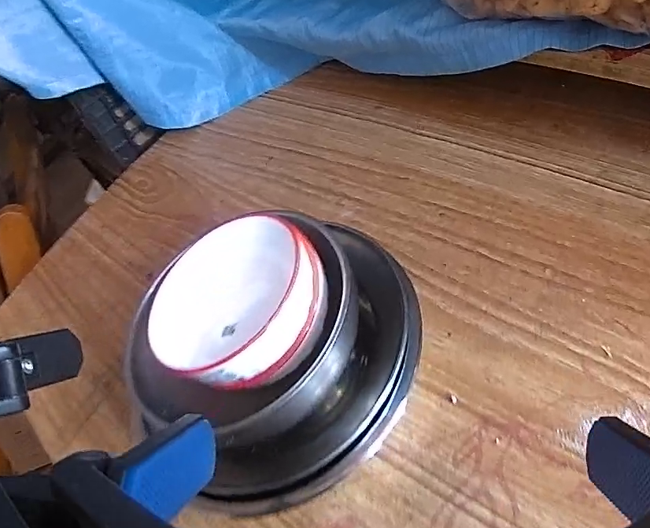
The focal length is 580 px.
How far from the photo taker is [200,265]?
290 mm

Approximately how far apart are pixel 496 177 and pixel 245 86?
29.5cm

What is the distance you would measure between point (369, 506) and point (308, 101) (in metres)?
0.359

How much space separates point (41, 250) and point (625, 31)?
0.582 m

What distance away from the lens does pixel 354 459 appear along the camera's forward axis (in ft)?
0.770

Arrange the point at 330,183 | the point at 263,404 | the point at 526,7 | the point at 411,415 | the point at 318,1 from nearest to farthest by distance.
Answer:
the point at 263,404 < the point at 411,415 < the point at 526,7 < the point at 330,183 < the point at 318,1

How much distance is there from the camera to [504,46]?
0.319 metres

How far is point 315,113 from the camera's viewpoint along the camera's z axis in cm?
48.1

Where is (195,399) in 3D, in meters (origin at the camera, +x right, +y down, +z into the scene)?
(-0.060, 0.061, 0.256)

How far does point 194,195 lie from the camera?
0.474 m

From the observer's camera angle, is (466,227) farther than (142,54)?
No

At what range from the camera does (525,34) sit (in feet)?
1.014

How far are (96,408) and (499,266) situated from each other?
0.275 meters

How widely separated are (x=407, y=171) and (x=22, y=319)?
1.178 ft

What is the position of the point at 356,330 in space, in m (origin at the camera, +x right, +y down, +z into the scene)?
(0.014, 0.030, 0.258)

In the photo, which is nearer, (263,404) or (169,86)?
(263,404)

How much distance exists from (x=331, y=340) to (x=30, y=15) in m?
0.428

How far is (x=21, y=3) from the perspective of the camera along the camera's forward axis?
1.433ft

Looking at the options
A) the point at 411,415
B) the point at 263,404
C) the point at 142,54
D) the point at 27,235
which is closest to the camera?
the point at 263,404

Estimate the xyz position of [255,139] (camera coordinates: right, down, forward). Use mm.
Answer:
(-61, -106, 491)

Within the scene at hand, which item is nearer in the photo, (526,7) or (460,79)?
(526,7)

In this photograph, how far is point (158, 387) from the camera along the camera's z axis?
0.269m

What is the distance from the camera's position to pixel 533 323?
273 mm
